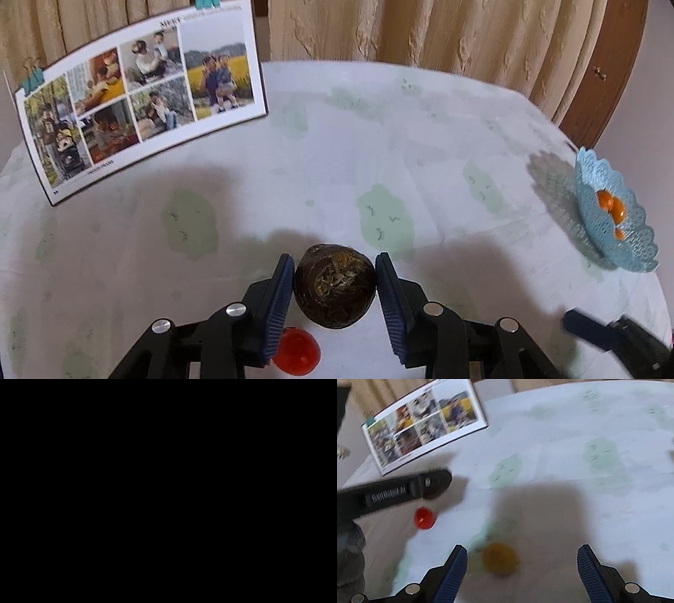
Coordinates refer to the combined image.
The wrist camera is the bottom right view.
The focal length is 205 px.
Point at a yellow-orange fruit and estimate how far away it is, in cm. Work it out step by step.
Pixel: (500, 559)
Endpoints: (479, 553), (519, 565)
Size in the image = √((519 − 479)² + (565 − 553)²) = 42 px
Real size ≈ 3.3 cm
Depth = focal length × real size / size in the image = 205 × 3.3 / 42 = 16.1 cm
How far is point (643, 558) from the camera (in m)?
0.13
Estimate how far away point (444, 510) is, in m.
0.24
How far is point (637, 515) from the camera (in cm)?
15.6
